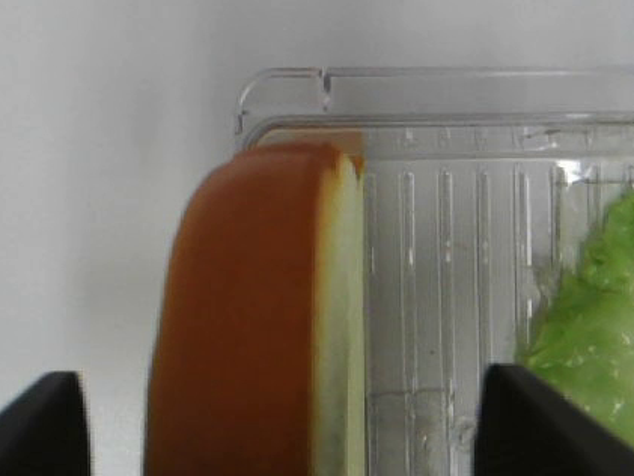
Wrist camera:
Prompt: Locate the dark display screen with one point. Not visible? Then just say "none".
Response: none

Prompt: depth from camera for the bread slice at pixel x=255, y=396
[cm] No need to be exact. Not visible? Then just say "none".
Response: 8 cm

